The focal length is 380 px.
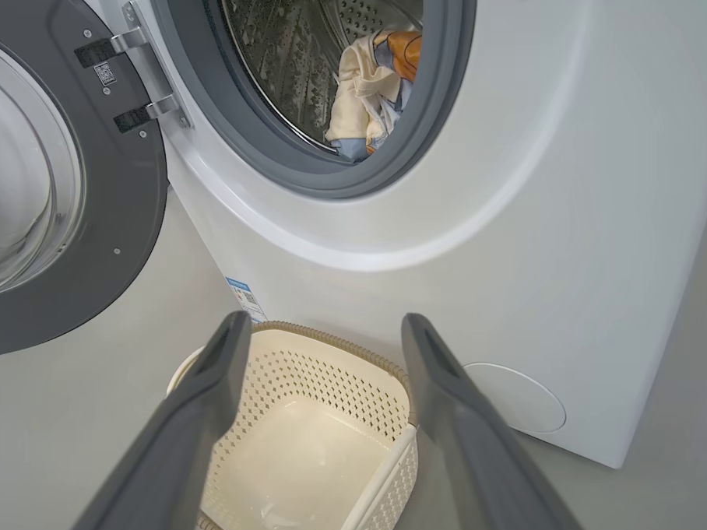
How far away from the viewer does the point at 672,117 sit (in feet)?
0.61

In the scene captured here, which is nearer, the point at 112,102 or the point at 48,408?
the point at 112,102

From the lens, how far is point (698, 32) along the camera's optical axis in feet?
0.54

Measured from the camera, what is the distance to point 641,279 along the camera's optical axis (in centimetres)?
24.5

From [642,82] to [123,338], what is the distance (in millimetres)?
888

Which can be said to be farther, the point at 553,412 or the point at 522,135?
the point at 553,412

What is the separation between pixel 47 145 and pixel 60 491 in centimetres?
50.6

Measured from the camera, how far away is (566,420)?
368 mm

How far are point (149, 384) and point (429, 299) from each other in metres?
0.55

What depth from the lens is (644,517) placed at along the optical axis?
0.35 m

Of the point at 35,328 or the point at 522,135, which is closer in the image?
the point at 522,135

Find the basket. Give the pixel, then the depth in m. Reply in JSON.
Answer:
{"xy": [316, 441], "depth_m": 0.503}

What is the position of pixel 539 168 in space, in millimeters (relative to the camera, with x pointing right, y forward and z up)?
(111, 237, 58)

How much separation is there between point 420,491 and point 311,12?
646 millimetres

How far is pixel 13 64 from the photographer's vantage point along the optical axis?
322 mm

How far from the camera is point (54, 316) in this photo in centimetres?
43.9

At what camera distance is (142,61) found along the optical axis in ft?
1.29

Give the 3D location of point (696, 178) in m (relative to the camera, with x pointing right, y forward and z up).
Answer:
(0.168, 0.197, 0.043)

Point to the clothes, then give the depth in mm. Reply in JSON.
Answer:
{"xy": [367, 90], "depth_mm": 380}
